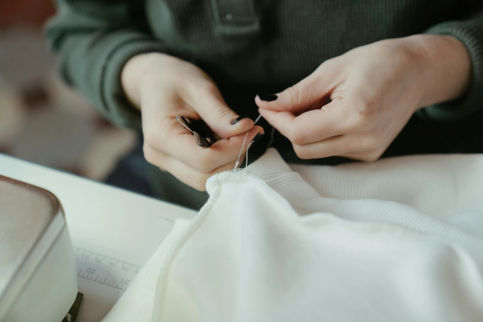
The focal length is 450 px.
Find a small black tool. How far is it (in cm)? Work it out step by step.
Location: (199, 131)
Edges: (177, 115), (214, 142)
Size in the image = sqrt((214 - 177)^2 + (142 - 115)^2) = 46 px
Actual size ≈ 4.0 cm
Depth = focal length * actual size / size in the image = 450 * 4.0 / 46 = 39.1 cm
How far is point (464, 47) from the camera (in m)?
0.426
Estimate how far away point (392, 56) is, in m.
0.383
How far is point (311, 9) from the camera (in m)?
0.436
